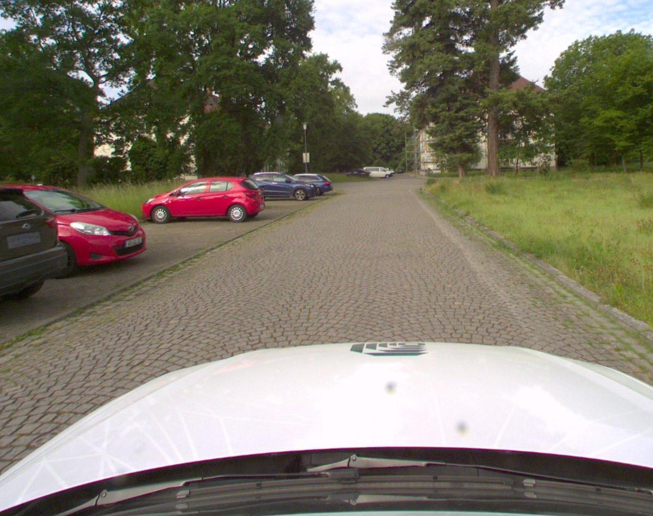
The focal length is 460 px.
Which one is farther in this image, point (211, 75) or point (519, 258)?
point (211, 75)

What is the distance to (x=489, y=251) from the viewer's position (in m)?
8.02

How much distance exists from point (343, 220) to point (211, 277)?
6.66 m

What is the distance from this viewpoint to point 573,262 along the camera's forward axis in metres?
6.01

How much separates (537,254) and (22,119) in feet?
116

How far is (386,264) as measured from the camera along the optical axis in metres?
7.10

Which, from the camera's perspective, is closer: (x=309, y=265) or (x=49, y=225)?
(x=49, y=225)

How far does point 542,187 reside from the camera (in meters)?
20.2

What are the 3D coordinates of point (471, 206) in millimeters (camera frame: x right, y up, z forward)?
(4728, 1594, 14348)

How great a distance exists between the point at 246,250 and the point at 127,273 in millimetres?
2173

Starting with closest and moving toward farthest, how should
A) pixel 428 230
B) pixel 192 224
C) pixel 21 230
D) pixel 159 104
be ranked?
pixel 21 230 → pixel 428 230 → pixel 192 224 → pixel 159 104

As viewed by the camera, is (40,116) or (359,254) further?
(40,116)

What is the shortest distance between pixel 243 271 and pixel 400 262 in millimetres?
2412

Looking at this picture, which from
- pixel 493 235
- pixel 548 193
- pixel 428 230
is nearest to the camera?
pixel 493 235

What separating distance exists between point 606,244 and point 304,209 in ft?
45.7

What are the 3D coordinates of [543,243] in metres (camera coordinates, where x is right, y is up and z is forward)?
(3.51, 0.21, 7.10)

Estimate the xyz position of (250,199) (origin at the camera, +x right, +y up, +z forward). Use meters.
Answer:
(-2.40, 1.91, 15.32)

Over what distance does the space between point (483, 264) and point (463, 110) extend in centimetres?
3039

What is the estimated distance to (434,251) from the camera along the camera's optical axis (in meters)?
8.01

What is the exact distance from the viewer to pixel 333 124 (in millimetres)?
76597

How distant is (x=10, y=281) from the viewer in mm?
5650

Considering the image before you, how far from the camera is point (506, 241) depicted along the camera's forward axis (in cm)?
862

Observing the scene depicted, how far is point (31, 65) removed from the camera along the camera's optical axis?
32.7 metres
